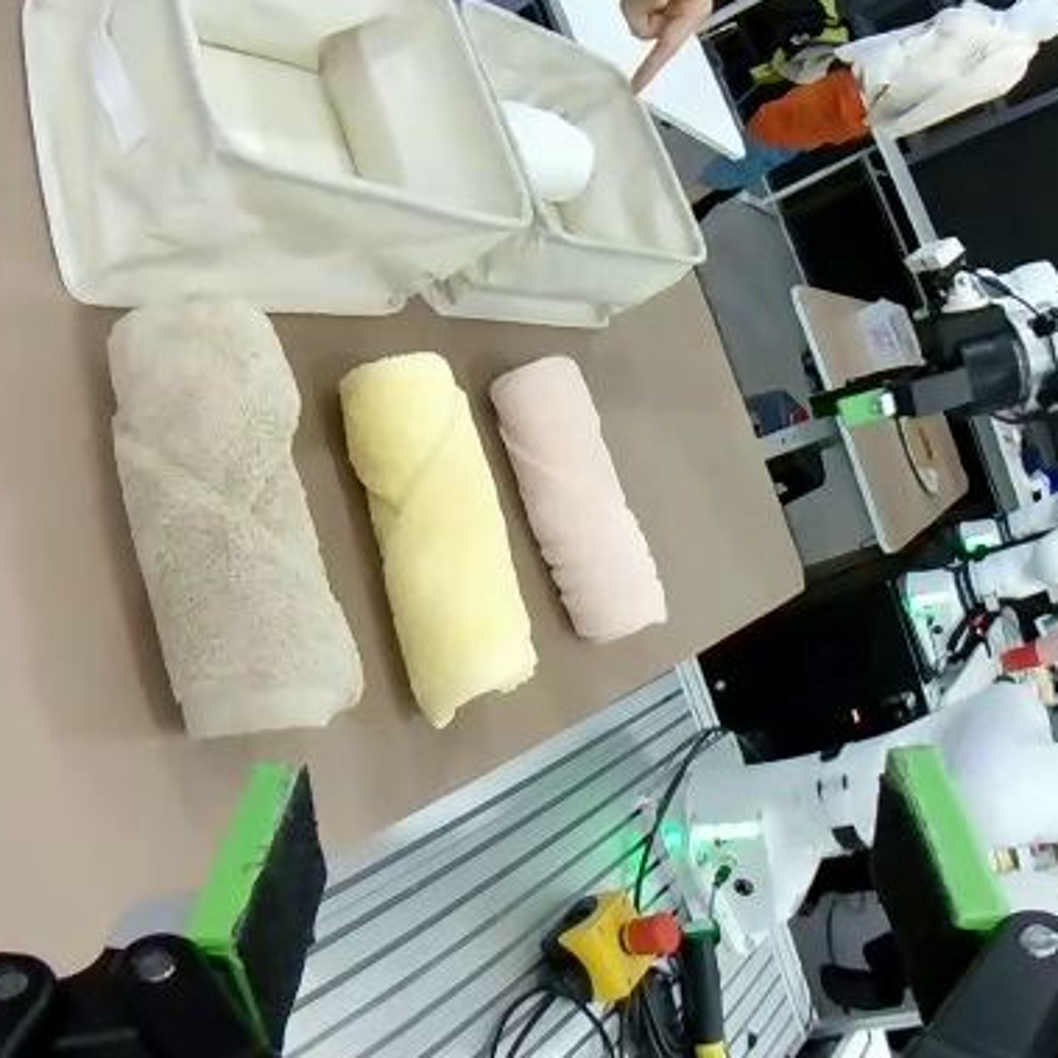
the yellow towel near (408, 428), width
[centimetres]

approx. 7.4 cm

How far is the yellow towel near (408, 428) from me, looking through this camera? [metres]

approx. 0.586 m

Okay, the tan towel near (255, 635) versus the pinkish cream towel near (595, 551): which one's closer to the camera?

the tan towel

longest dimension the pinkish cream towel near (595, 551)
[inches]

approx. 8.4 in

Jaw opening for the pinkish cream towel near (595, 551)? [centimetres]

approx. 7.1 cm

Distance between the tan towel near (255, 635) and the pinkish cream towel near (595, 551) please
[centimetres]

approx. 35.8 cm

